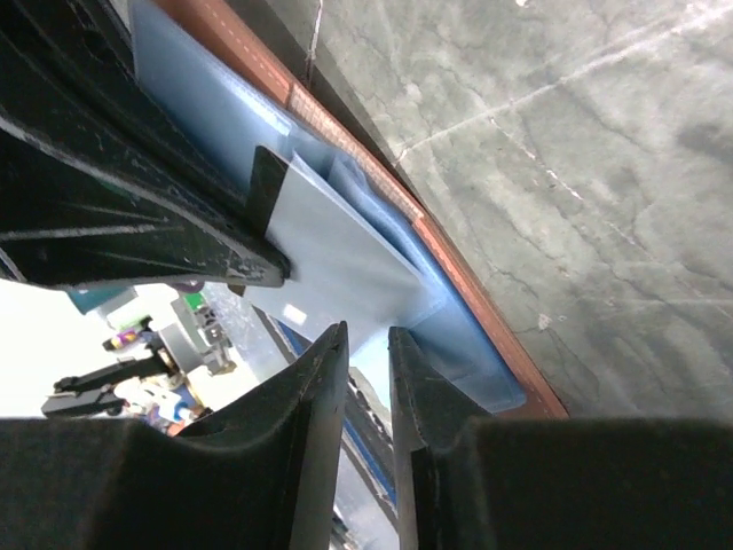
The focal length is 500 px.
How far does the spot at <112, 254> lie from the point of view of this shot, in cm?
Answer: 16.5
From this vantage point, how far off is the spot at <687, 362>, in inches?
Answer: 2.9
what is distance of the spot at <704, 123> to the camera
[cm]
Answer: 5.5
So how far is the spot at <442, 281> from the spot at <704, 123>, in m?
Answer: 0.069
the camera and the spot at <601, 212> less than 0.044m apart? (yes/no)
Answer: no
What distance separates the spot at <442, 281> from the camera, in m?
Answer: 0.117
